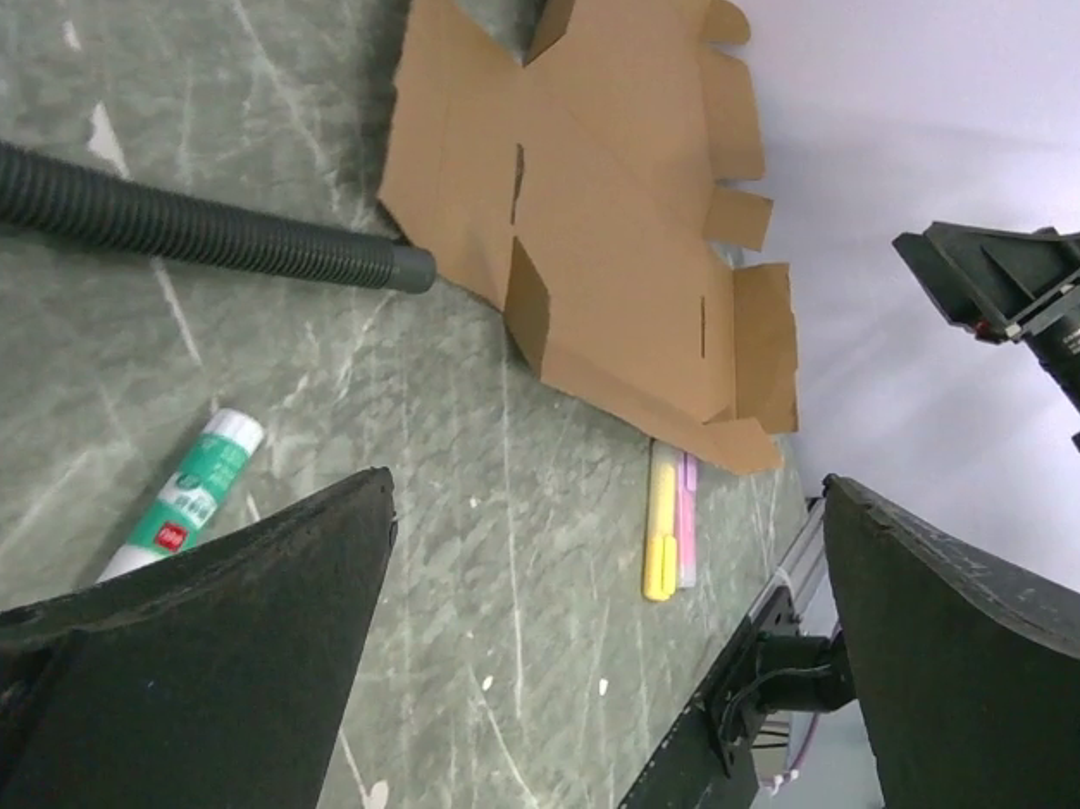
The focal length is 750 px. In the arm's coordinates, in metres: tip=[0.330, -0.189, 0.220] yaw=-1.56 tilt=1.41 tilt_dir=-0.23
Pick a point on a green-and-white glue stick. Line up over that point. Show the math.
Green-and-white glue stick: pixel (188, 500)
Spot straight below the gripper: (123, 569)
Gap right in the image ≈ 0.007 m
Gap up in the image ≈ 0.024 m
Image right, in the arm's axes = (cos(yaw), sin(yaw)) = (cos(-1.56), sin(-1.56)) = (0.011, -1.000)
Image up, in the arm's axes = (-sin(yaw), cos(yaw)) = (1.000, 0.011)
Move = gap right · image right + gap up · image up = 0.007 · (0.011, -1.000) + 0.024 · (1.000, 0.011) = (0.024, -0.007) m
Target = tip + move = (0.330, -0.189) + (0.024, -0.007) = (0.354, -0.196) m
Distance to move = √(0.024² + (-0.007)²) = 0.025 m
Lined up before the move (within 0.02 m)? 0.025 ≥ 0.02, so no
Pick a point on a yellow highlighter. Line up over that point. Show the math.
Yellow highlighter: pixel (660, 567)
Spot straight below the gripper: (123, 569)
Gap right in the image ≈ 0.341 m
Gap up in the image ≈ 0.052 m
Image right, in the arm's axes = (cos(yaw), sin(yaw)) = (cos(-1.56), sin(-1.56)) = (0.011, -1.000)
Image up, in the arm's axes = (-sin(yaw), cos(yaw)) = (1.000, 0.011)
Move = gap right · image right + gap up · image up = 0.341 · (0.011, -1.000) + 0.052 · (1.000, 0.011) = (0.056, -0.340) m
Target = tip + move = (0.330, -0.189) + (0.056, -0.340) = (0.386, -0.529) m
Distance to move = √(0.056² + (-0.340)²) = 0.345 m
Lined up before the move (within 0.02 m)? 0.345 ≥ 0.02, so no
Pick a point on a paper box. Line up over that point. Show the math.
Paper box: pixel (564, 155)
Spot straight below the gripper: (123, 569)
Gap right in the image ≈ 0.203 m
Gap up in the image ≈ 0.320 m
Image right, in the arm's axes = (cos(yaw), sin(yaw)) = (cos(-1.56), sin(-1.56)) = (0.011, -1.000)
Image up, in the arm's axes = (-sin(yaw), cos(yaw)) = (1.000, 0.011)
Move = gap right · image right + gap up · image up = 0.203 · (0.011, -1.000) + 0.320 · (1.000, 0.011) = (0.322, -0.199) m
Target = tip + move = (0.330, -0.189) + (0.322, -0.199) = (0.652, -0.388) m
Distance to move = √(0.322² + (-0.199)²) = 0.379 m
Lined up before the move (within 0.02 m)? 0.379 ≥ 0.02, so no
